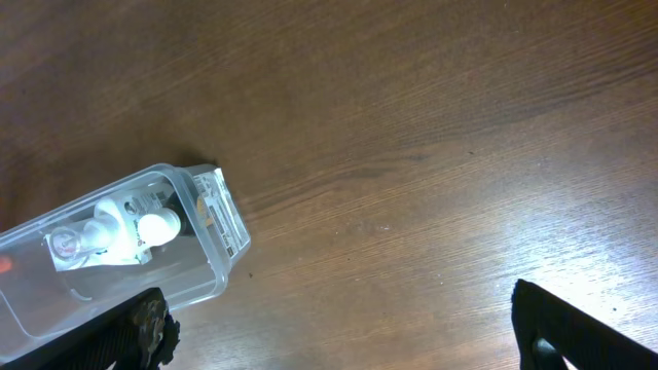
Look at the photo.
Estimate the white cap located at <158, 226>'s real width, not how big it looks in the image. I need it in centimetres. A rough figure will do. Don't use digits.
four centimetres
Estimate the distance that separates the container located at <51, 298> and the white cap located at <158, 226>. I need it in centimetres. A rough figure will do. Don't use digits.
thirty-four centimetres
